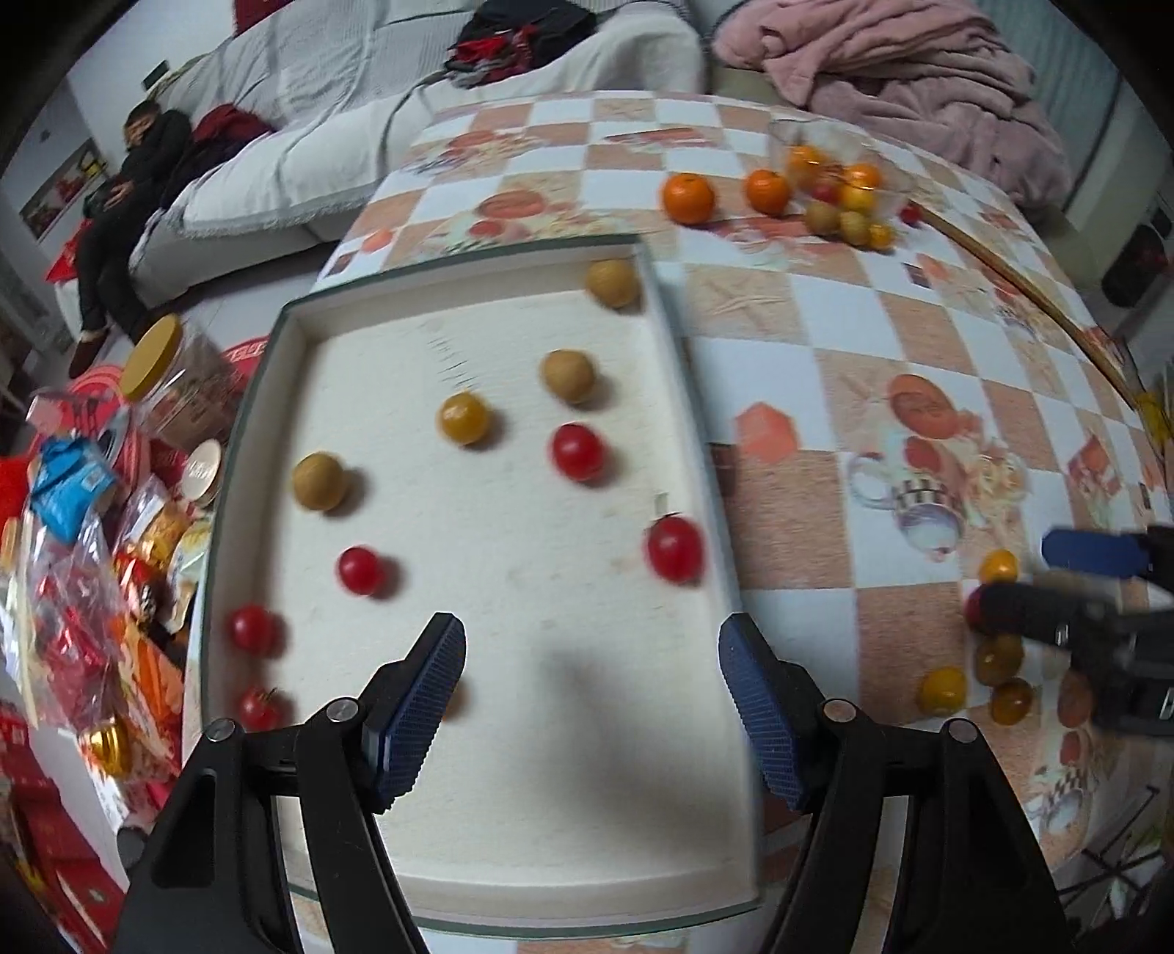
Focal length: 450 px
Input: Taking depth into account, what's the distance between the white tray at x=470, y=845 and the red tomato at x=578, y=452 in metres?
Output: approx. 0.16 meters
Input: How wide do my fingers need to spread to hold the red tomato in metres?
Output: approx. 0.02 meters
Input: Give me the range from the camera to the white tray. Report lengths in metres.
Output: approx. 0.13 meters
